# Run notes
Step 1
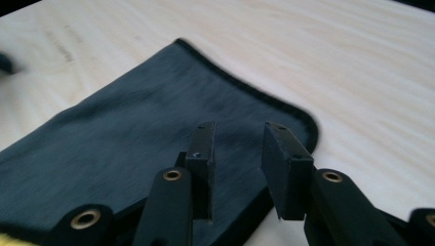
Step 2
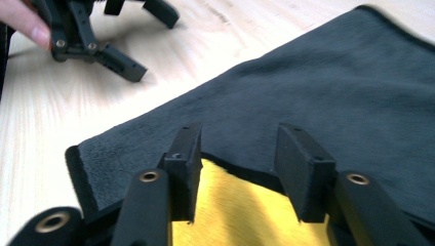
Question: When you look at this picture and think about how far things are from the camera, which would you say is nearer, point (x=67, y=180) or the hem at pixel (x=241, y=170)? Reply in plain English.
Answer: In the depth comparison of point (x=67, y=180) and the hem at pixel (x=241, y=170), the closer one is the hem at pixel (x=241, y=170).

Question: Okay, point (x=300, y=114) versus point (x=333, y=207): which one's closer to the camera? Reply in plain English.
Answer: When point (x=300, y=114) and point (x=333, y=207) are compared by distance to the camera, the closer is point (x=333, y=207).

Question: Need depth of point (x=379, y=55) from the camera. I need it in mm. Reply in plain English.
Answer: Point (x=379, y=55) has a depth from the camera of 188 millimeters.

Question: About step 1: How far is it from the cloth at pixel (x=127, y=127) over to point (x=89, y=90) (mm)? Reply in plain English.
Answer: Measured in 3D, the distance from the cloth at pixel (x=127, y=127) to point (x=89, y=90) is 81 millimeters.

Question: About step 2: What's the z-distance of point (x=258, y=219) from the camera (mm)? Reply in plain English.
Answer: The camera sees point (x=258, y=219) at a depth of 123 millimeters.

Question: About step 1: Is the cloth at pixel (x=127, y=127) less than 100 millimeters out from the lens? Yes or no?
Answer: No.

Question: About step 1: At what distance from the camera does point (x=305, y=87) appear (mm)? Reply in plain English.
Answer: The distance between the camera and point (x=305, y=87) comes out to 210 millimeters.

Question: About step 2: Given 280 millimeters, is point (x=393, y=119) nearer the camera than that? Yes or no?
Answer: Yes.

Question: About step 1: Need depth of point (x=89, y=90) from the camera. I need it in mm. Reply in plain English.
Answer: The range from the camera to point (x=89, y=90) is 235 millimeters.

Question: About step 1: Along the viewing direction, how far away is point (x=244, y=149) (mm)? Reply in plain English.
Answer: The distance between the lens and point (x=244, y=149) is 174 millimeters.

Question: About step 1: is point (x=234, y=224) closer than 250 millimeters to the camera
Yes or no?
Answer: Yes.

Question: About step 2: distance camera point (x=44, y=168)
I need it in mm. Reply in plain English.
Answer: Measured from the camera, point (x=44, y=168) is 178 millimeters away.

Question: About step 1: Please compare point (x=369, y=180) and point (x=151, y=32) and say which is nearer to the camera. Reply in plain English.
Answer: For point (x=369, y=180) versus point (x=151, y=32), closer to the camera is point (x=369, y=180).

